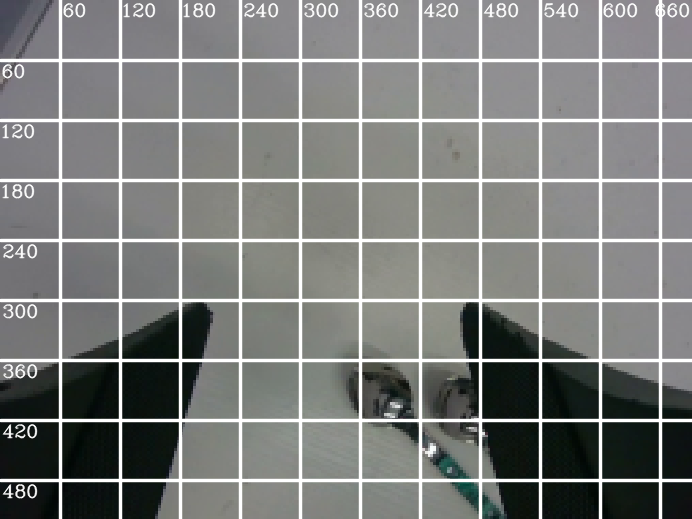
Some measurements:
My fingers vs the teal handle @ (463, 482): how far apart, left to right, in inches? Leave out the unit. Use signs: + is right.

+3.6

